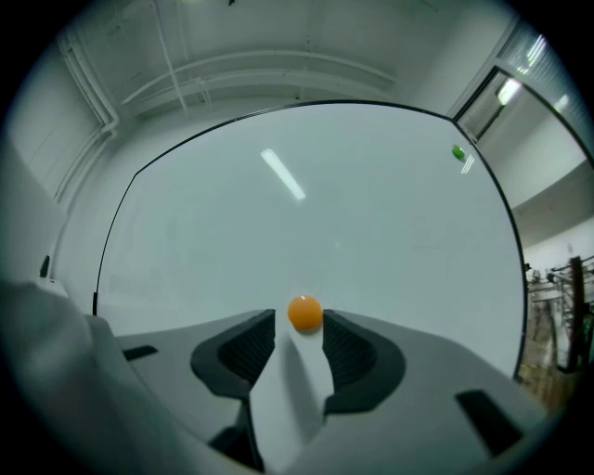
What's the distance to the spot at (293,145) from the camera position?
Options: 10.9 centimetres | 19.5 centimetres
19.5 centimetres
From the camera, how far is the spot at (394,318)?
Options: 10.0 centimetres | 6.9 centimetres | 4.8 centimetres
10.0 centimetres
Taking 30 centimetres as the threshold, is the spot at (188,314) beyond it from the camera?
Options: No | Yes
No
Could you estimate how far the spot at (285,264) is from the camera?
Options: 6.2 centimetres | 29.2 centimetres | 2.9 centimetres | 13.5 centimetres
13.5 centimetres
